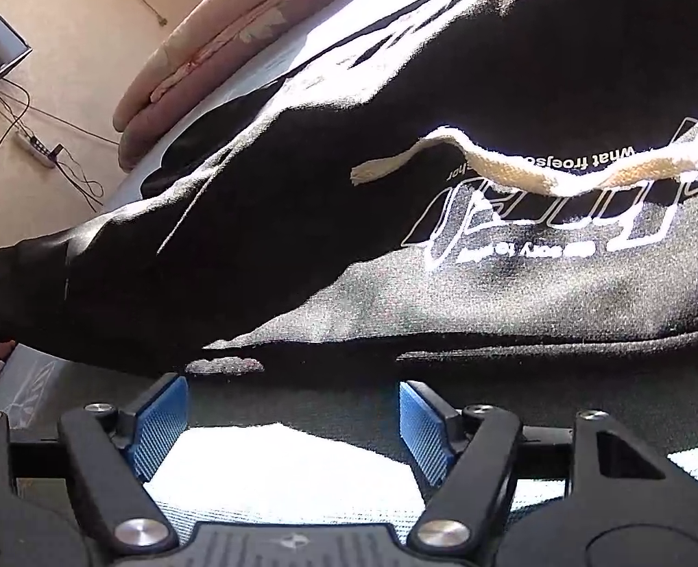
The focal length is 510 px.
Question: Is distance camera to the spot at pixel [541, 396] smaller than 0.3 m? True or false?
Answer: true

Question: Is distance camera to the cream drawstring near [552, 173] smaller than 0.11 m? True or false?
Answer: false

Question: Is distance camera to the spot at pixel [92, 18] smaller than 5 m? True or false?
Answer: true

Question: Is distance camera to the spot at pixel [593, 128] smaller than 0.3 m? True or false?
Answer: true

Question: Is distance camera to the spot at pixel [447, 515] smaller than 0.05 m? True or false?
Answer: false

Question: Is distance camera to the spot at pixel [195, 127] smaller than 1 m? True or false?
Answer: true

